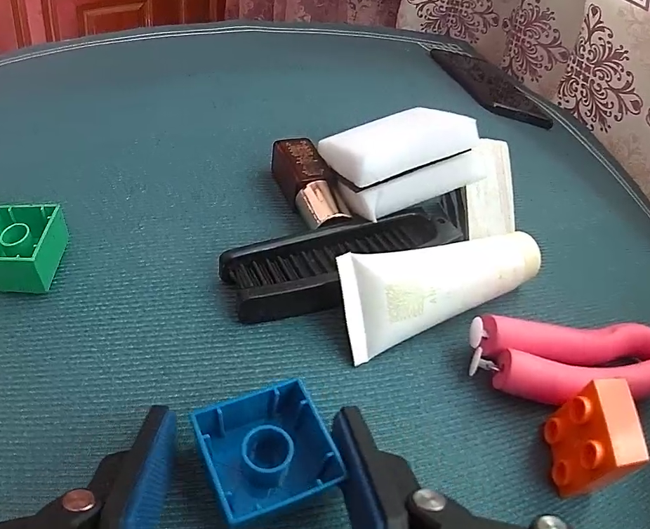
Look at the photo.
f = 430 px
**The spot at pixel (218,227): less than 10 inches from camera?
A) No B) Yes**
B

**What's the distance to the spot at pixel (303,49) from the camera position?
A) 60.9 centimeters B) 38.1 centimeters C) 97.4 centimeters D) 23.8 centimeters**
B

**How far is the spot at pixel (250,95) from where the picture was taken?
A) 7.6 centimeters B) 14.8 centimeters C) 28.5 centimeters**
C

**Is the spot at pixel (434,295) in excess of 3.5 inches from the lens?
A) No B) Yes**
B

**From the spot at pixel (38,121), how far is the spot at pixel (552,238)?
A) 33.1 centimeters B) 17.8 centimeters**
A

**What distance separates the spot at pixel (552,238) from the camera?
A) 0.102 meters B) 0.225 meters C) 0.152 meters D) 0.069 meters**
B

